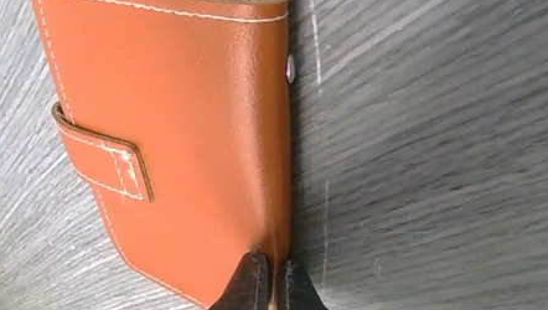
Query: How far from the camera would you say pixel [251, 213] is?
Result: 136 mm
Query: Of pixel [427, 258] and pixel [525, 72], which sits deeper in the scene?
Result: Pixel [427, 258]
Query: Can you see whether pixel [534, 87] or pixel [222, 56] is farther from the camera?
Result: Pixel [222, 56]
